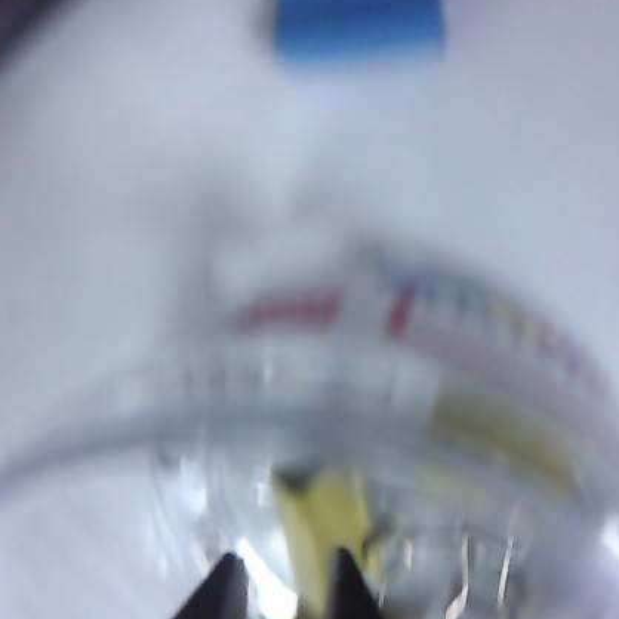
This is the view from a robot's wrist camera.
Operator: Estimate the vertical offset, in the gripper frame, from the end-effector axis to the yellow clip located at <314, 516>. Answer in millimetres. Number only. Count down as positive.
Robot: 20
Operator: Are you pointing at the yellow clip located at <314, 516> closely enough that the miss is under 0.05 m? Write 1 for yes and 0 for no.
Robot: 1
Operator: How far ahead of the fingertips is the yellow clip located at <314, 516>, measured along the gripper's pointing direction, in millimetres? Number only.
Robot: 29
